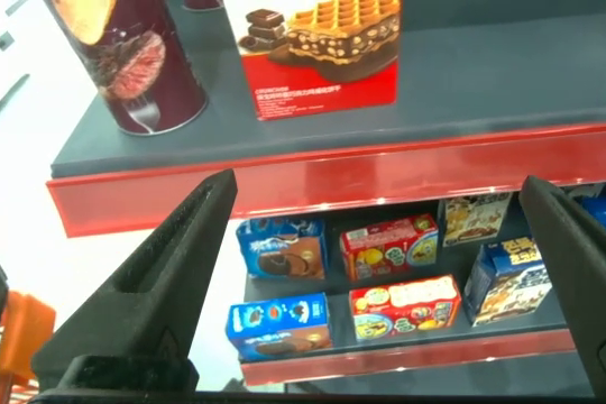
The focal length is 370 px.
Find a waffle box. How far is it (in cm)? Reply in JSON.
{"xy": [318, 46], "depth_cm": 20.5}
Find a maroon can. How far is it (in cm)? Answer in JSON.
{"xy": [120, 33], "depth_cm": 18.9}
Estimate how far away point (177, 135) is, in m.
0.235
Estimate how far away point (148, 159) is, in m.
0.226
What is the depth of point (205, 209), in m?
0.103
